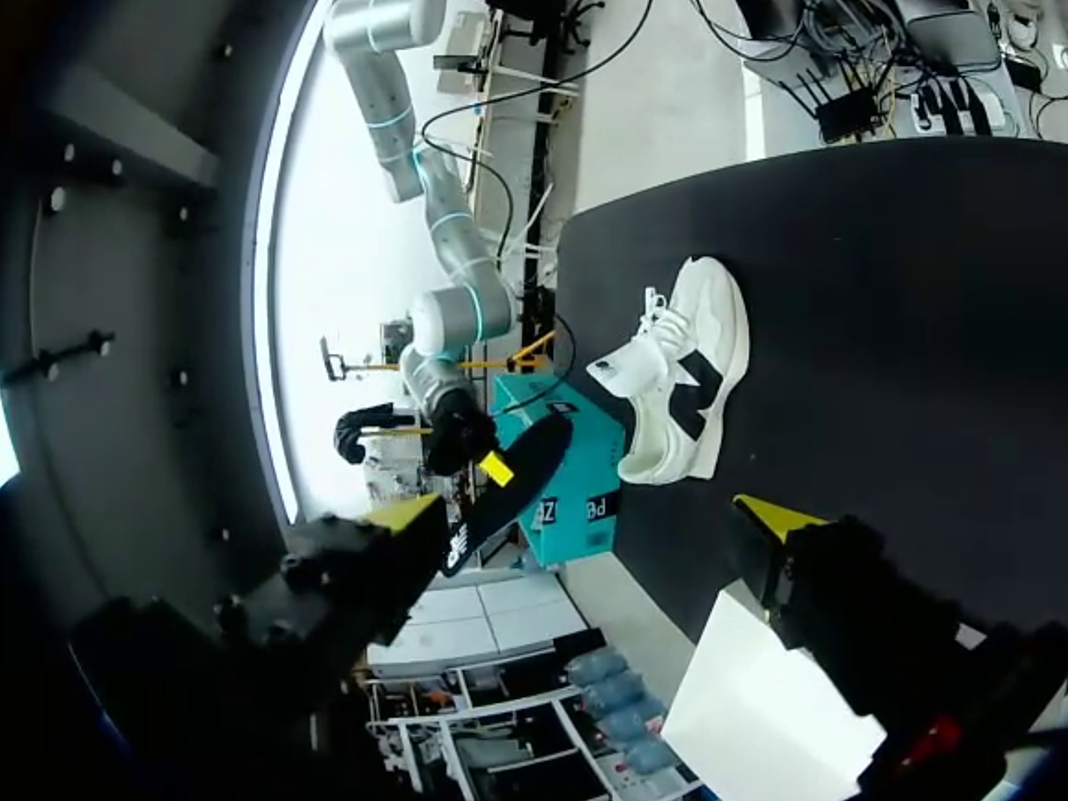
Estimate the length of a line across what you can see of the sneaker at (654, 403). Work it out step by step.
Physical span ≈ 28.1 cm
Edge pixels: (630, 482), (701, 259)
Apparent span = √((701 − 630)² + (482 − 259)²) = 234 px
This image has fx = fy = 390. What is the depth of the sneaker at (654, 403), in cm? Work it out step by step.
Distance from the camera = focal length × physical span / apparent span = 390 × 28.1 / 234 = 46.8 cm
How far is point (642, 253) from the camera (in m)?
0.62
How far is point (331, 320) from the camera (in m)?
2.80
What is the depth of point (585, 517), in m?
0.69
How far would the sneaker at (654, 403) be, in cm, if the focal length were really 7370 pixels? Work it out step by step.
Distance from the camera = focal length × physical span / apparent span = 7370 × 28.1 / 234 = 885.0 cm
